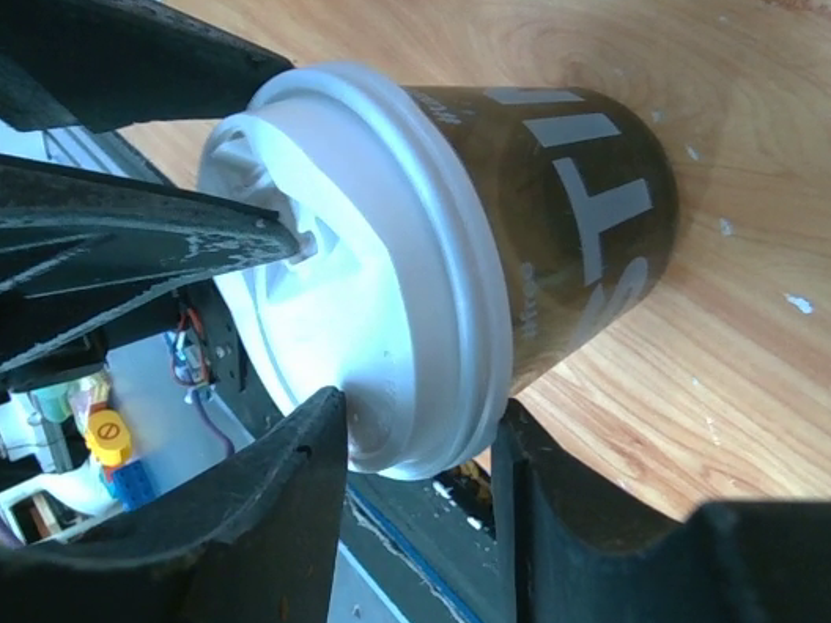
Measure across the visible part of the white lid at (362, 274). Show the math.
Physical span ≈ 8.4 cm
Endpoints: (276, 77), (447, 467)
Span in the image = sqrt((447 - 276)^2 + (467 - 77)^2) = 426 px
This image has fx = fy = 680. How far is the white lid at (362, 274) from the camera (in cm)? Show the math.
Depth = focal length * physical span / span in the image = 680 * 8.4 / 426 = 13.4 cm
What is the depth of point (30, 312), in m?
0.149
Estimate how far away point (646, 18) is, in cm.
17.3
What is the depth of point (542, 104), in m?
0.160
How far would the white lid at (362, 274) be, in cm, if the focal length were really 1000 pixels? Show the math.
Depth = focal length * physical span / span in the image = 1000 * 8.4 / 426 = 19.7 cm
